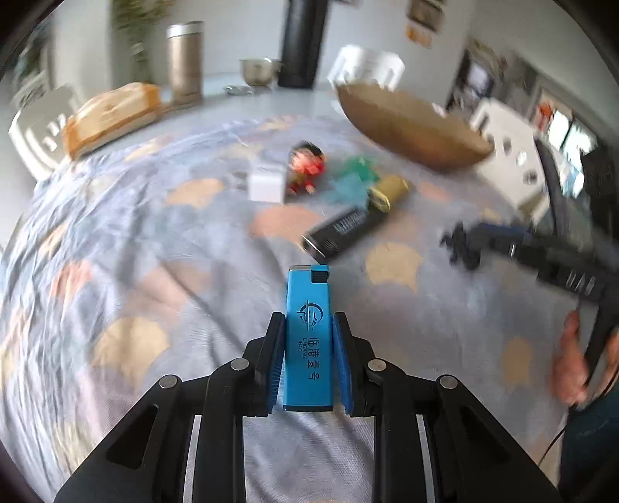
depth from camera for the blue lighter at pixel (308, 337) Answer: ~11.1 centimeters
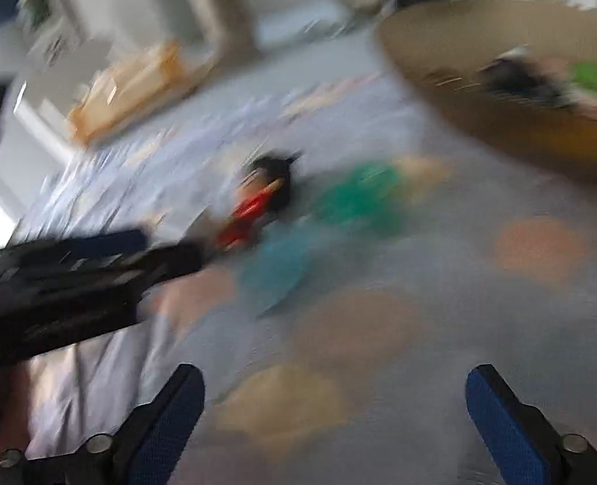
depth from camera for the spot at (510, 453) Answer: ~6.7 centimeters
